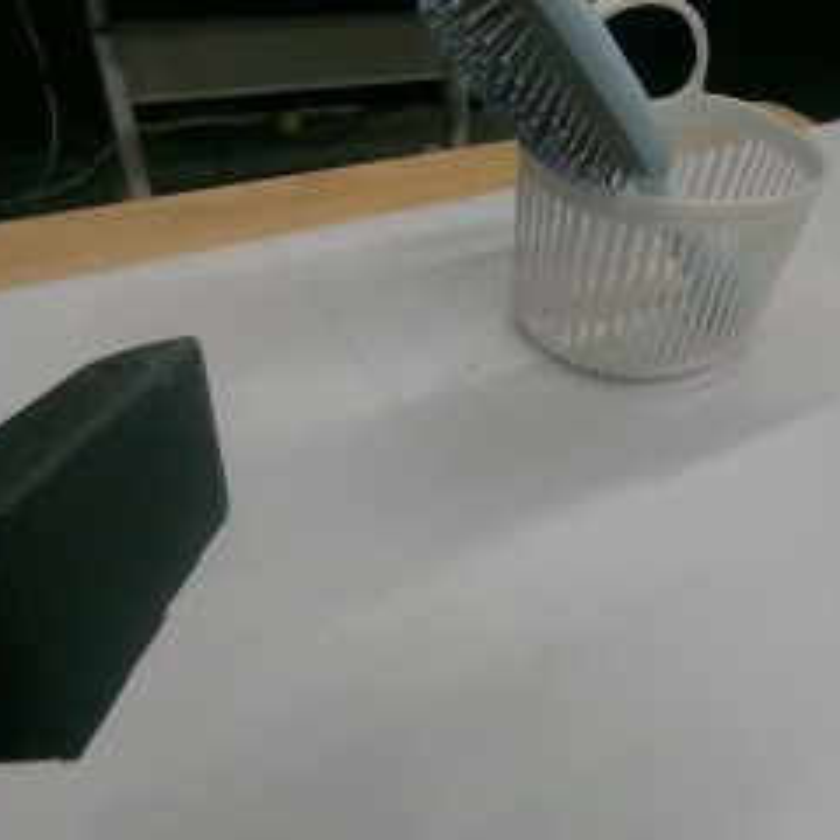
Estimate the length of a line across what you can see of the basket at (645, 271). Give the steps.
Real size: about 15.8 cm
Edge pixels: (539, 342), (769, 112)
Size in pixels = sqrt((769 - 539)^2 + (342 - 112)^2) = 325 px
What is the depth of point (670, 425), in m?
0.333
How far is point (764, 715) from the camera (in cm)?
23.7
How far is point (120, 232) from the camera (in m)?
0.419
